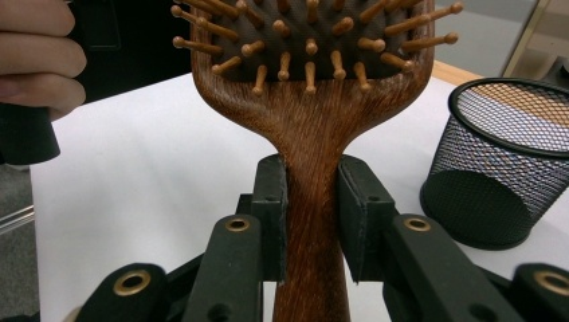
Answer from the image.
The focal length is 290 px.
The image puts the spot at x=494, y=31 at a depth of 1.20 metres.
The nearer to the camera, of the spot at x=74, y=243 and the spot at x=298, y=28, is the spot at x=298, y=28.
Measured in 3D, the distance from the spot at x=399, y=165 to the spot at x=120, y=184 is 0.28 metres.
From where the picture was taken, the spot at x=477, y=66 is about 1.31 metres away.
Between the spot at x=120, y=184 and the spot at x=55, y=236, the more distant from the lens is the spot at x=120, y=184.
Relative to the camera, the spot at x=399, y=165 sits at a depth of 0.29 metres.
